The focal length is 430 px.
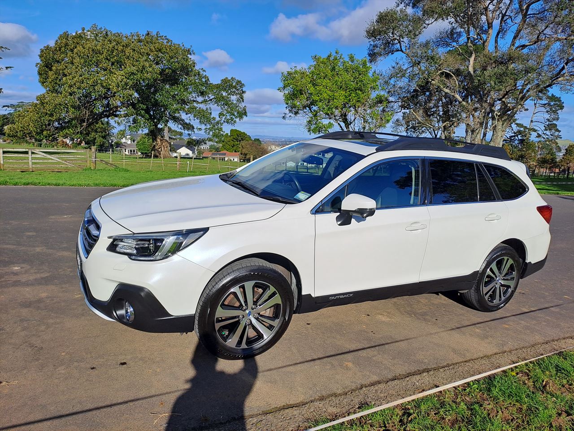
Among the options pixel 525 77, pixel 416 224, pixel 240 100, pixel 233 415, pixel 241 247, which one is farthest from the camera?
pixel 240 100

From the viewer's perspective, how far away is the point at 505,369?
11.5 ft

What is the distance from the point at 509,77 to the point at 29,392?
32.0 m

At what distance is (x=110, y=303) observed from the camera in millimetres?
3178

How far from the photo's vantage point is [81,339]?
3.59 meters

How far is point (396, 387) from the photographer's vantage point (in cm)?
319

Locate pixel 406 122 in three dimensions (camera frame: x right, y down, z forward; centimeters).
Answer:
(1069, -831, 3822)

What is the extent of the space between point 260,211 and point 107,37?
1815 inches

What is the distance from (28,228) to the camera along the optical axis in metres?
7.36

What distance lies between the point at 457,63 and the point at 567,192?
44.9 feet

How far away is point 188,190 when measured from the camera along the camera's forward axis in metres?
4.21

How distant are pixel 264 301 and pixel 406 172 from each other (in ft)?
6.26

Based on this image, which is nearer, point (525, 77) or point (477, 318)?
point (477, 318)

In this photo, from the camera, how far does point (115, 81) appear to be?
3878cm

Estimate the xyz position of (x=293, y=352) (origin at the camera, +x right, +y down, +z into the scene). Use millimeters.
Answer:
(51, 1163, 3613)

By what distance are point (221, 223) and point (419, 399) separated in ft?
6.29

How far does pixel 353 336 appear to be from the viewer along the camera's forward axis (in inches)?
157

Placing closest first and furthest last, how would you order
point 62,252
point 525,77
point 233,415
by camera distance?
1. point 233,415
2. point 62,252
3. point 525,77

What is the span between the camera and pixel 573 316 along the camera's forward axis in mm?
4816

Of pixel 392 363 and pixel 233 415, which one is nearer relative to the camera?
pixel 233 415

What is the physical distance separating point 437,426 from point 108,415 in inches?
82.5

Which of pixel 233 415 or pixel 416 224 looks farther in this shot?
pixel 416 224

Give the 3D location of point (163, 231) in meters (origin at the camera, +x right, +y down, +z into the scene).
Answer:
(-0.91, 0.12, 3.12)
